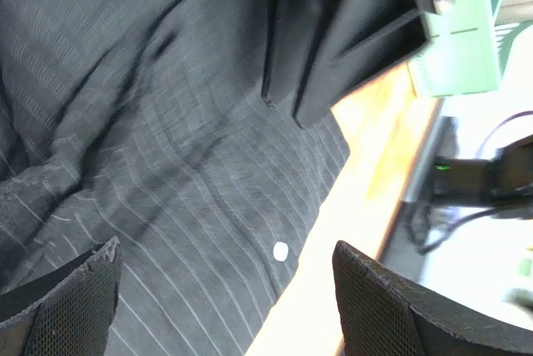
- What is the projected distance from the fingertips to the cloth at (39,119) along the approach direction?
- 6.1 cm
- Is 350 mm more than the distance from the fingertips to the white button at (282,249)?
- Yes
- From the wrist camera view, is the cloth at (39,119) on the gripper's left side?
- Yes
